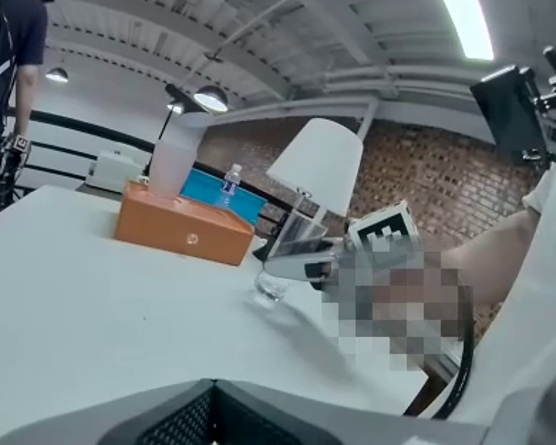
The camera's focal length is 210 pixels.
1. At what distance from the camera does the orange box at (182, 223) appear?
A: 323 millimetres
B: 164 millimetres
A
2. How distant is the pale pink cup at (172, 168) from the orange box at (182, 223)?
A: 73 millimetres
B: 104 millimetres
B
3. Looking at this photo, is the spot at (22, 337) or the spot at (63, 219) farther from where the picture was taken?
A: the spot at (63, 219)
B: the spot at (22, 337)
A
4. How far back from the lens is the pale pink cup at (172, 168)?
A: 346 millimetres
B: 551 millimetres
A
5. Measure how far the spot at (22, 337) and the spot at (63, 219) are from each other.
A: 84 millimetres
B: 145 millimetres
C: 49 millimetres
D: 249 millimetres
D
6. In terms of distance to the camera, which is greater: the spot at (151, 135) or the spot at (206, 152)?
A: the spot at (206, 152)
B: the spot at (151, 135)
A
